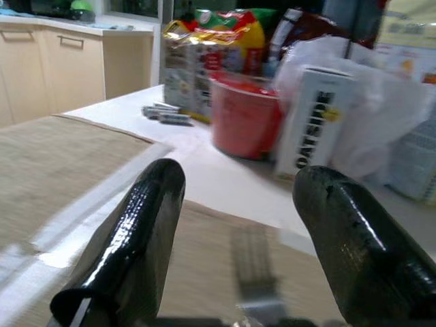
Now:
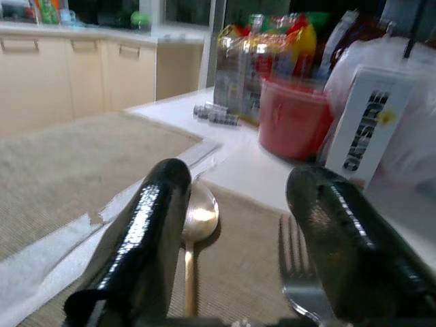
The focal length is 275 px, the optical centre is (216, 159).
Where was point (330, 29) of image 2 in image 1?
[275, 27]
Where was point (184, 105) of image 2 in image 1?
[133, 106]
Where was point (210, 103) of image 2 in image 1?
[160, 102]
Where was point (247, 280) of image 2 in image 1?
[202, 300]
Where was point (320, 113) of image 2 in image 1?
[270, 111]
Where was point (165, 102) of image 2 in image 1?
[112, 103]
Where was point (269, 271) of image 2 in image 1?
[225, 286]
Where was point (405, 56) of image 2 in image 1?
[345, 56]
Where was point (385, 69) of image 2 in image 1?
[328, 69]
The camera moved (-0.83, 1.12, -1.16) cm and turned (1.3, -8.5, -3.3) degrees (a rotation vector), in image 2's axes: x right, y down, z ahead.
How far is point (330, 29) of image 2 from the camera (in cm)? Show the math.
Match in image 1: (275, 27)
Lens distortion: small
With the camera's turn undone = (275, 27) rotated by (-1.3, 8.5, 3.3) degrees = (326, 34)
Shift in y = 34 − 29 = 5 px, too small to triangulate
Depth ≈ 45.4 cm
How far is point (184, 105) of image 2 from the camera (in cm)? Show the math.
Match in image 1: (133, 106)
Lens distortion: small
With the camera's turn undone = (133, 106) rotated by (-1.3, 8.5, 3.3) degrees = (179, 111)
Shift in y = 111 − 105 = 6 px, too small to triangulate
Depth ≈ 49.5 cm
